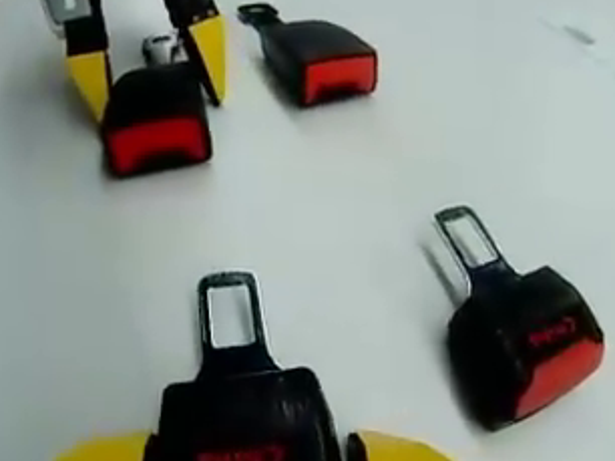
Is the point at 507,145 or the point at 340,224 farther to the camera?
the point at 507,145

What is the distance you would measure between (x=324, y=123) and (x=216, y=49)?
0.245 ft

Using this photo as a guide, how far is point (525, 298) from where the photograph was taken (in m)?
0.135

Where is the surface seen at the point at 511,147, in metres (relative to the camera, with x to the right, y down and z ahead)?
(0.121, -0.049, 0.227)

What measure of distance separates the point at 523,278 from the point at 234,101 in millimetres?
181

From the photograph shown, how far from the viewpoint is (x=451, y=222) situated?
0.618 ft

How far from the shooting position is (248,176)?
201 mm

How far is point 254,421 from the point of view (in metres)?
0.107

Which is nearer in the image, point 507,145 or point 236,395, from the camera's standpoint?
point 236,395

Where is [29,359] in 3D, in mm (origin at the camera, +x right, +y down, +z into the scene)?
(-108, 51, 135)

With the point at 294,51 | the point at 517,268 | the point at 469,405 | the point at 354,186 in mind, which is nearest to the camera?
the point at 469,405

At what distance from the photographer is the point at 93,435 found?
0.397 ft

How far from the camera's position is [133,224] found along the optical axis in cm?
18.0

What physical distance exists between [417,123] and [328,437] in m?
0.181

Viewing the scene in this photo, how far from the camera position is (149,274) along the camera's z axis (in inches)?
6.45

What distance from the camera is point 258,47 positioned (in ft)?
0.935

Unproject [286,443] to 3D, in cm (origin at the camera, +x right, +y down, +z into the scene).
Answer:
(-0.4, 5.6, 10.2)

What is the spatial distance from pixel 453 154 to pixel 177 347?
6.65 inches

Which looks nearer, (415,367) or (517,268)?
(415,367)

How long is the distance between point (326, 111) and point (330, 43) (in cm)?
4.1

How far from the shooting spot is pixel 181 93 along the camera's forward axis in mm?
193

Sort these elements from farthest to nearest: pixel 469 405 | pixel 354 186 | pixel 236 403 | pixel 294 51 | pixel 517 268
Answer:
pixel 294 51 > pixel 354 186 > pixel 517 268 > pixel 469 405 > pixel 236 403

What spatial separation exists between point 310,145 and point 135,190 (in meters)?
0.091
